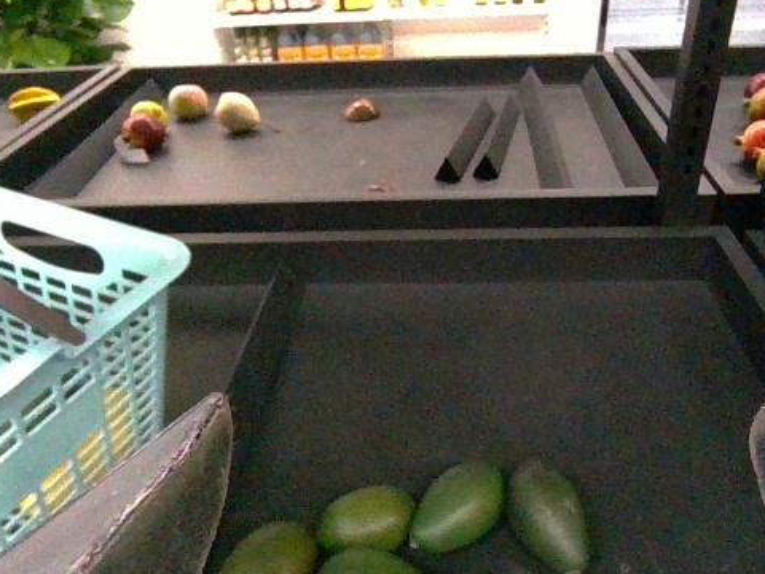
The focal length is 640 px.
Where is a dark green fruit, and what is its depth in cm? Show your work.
Pixel: (461, 506)
Opposite edges: (418, 507), (501, 507)
Apparent size = 501 − 418 = 83 px
Actual size ≈ 7.0 cm
Distance from the camera = focal length × actual size / apparent size = 640 × 7.0 / 83 = 54.0 cm
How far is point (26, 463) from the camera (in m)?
0.370
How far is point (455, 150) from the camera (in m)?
1.162
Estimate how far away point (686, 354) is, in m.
0.727
